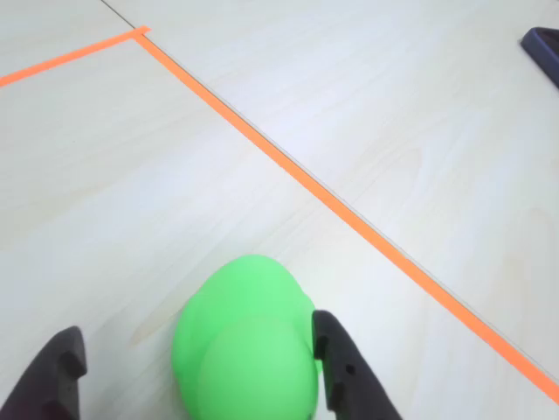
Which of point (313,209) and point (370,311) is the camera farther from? That's point (313,209).
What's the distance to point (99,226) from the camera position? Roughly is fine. Point (99,226) sits about 158 mm away.
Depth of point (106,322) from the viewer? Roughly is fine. It's roughly 138 mm from the lens.
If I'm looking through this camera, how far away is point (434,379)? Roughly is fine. It's roughly 145 mm from the lens.
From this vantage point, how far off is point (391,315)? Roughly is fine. 159 mm.
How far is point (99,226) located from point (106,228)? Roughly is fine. Somewhere around 4 mm.
